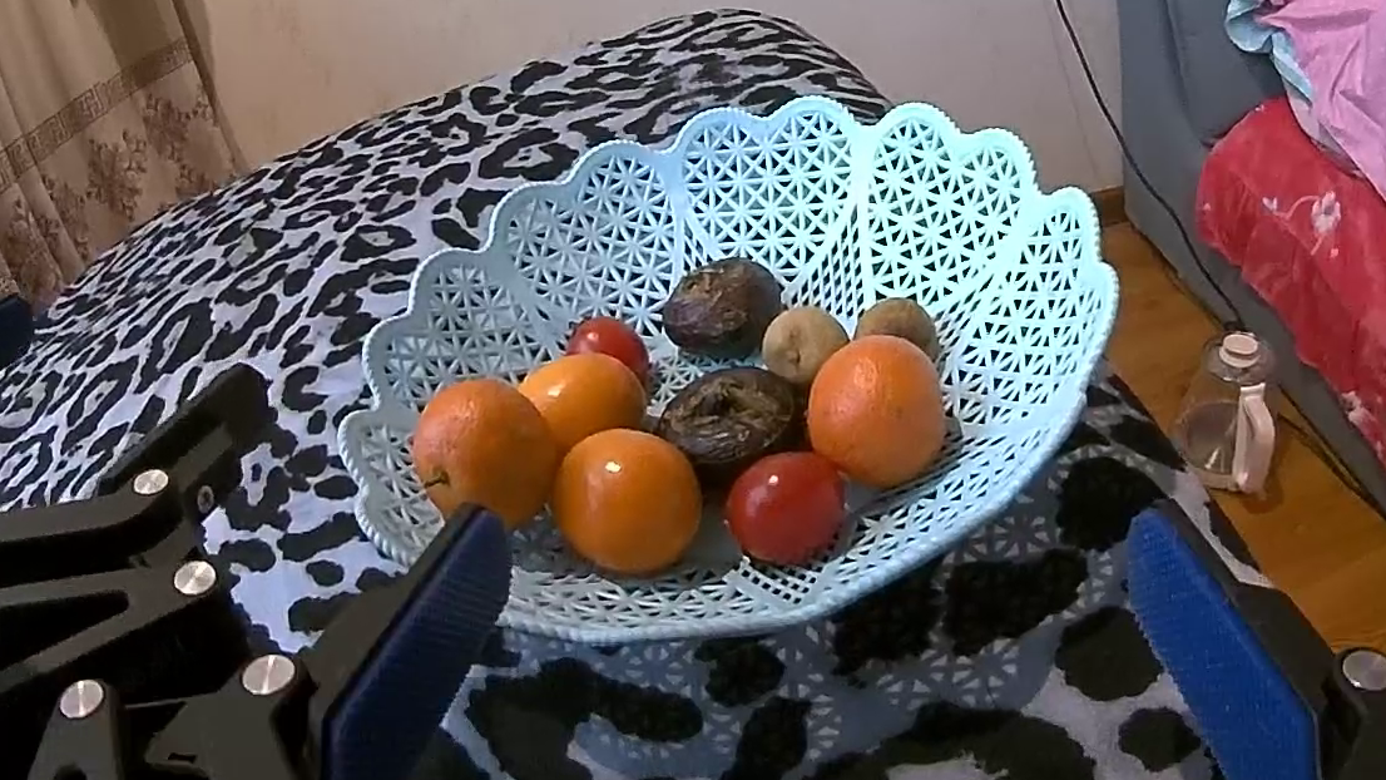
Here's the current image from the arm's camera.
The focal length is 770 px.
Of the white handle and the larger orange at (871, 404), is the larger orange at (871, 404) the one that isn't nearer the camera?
no

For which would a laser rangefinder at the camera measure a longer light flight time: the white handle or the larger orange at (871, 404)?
the white handle

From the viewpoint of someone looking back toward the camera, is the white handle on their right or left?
left

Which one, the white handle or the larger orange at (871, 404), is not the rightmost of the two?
the larger orange

